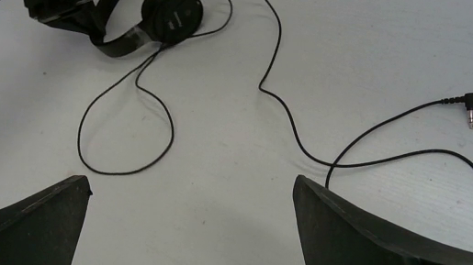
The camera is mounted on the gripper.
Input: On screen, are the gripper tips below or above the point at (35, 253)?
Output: above
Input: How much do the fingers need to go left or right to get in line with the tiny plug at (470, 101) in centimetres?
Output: 21.7 centimetres right
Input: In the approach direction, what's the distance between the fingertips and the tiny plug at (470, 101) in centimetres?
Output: 12.6 centimetres
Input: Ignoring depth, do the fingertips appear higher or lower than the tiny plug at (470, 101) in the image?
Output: lower
